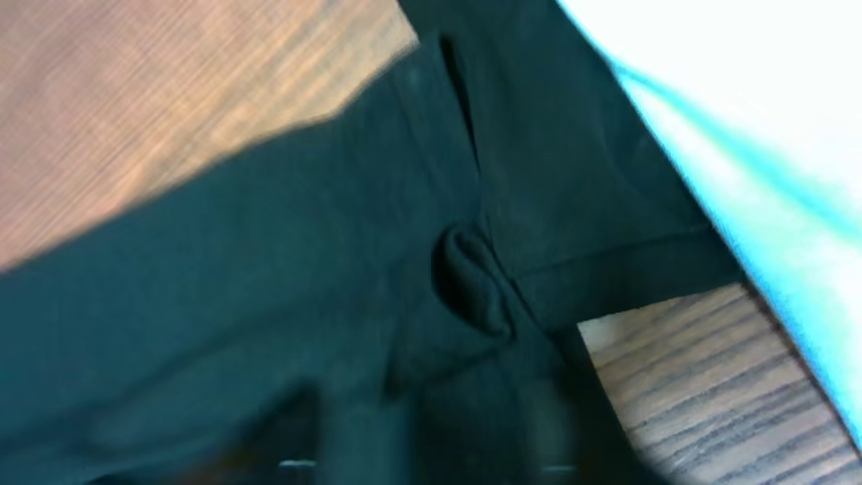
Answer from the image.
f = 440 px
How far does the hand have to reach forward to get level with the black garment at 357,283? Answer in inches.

Around 2.4 inches to go.

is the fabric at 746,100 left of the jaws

No.

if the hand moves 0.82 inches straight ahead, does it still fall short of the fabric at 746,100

Yes.

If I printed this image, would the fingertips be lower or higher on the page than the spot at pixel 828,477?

The fingertips are higher in the image.

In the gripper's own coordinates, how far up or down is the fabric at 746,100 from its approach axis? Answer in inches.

Just 2.3 inches up.

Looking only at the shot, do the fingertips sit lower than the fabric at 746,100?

Yes.

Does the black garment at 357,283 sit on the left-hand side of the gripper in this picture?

Yes.

